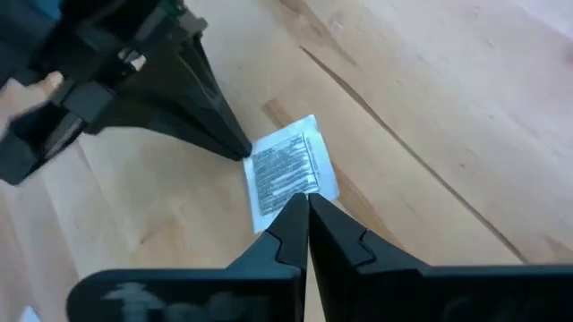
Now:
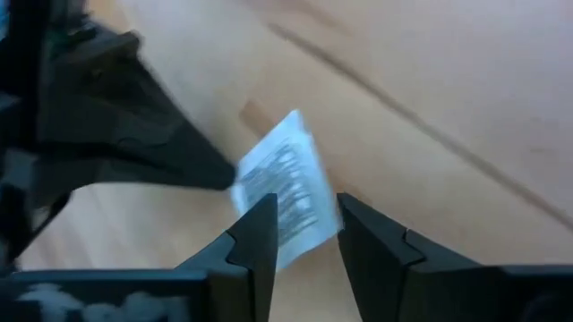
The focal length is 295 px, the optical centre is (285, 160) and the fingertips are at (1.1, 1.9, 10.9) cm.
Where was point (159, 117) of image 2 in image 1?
[209, 90]
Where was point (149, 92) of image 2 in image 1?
[205, 68]
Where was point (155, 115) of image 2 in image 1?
[206, 88]
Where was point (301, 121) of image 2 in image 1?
[315, 123]
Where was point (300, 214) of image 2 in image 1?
[304, 185]
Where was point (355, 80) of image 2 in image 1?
[361, 103]
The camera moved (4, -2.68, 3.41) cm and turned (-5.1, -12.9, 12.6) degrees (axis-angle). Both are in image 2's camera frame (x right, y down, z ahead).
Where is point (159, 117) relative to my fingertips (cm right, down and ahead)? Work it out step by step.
Same point in image 1: (209, 90)
Lens distortion: small
With the camera's turn undone = (209, 90) rotated by (5.1, 12.9, -12.6) degrees = (260, 76)
Parallax in x = 260 − 159 = 101 px
Pixels from centre = 260 − 285 = -25 px
Depth = (focal length × move right − pixels from centre × move ahead) ÷ parallax = (295 × 4 − (-25) × 3.41) ÷ 101 = (1180 − (-85.25)) ÷ 101 = 1265.25 ÷ 101 = 12.5 cm
Right of the camera = (x − centre x) × depth ÷ focal length = (159 − 285) × 12.5 ÷ 295 = -5.3 cm
Down from the camera = (y − centre y) × depth ÷ focal length = (117 − 160) × 12.5 ÷ 295 = -1.8 cm
Offset = (right, down, depth) − fingertips = (-5.3, -1.8, 12.5) − (1.1, 1.9, 10.9) = (-6.4, -3.7, 1.6) cm
Would closing now pinch that exact spot? no
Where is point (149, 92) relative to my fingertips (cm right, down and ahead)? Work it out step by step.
Same point in image 1: (205, 68)
Lens distortion: small
With the camera's turn undone = (205, 68) rotated by (5.1, 12.9, -12.6) degrees = (251, 55)
Parallax in x = 251 − 149 = 102 px
Pixels from centre = 251 − 285 = -34 px
Depth = (focal length × move right − pixels from centre × move ahead) ÷ parallax = (295 × 4 − (-34) × 3.41) ÷ 102 = (1180 − (-115.94)) ÷ 102 = 1295.94 ÷ 102 = 12.7 cm
Right of the camera = (x − centre x) × depth ÷ focal length = (149 − 285) × 12.7 ÷ 295 = -5.9 cm
Down from the camera = (y − centre y) × depth ÷ focal length = (92 − 160) × 12.7 ÷ 295 = -2.9 cm
Offset = (right, down, depth) − fingertips = (-5.9, -2.9, 12.7) − (1.1, 1.9, 10.9) = (-7.0, -4.8, 1.8) cm
Would closing now pinch that exact spot? no
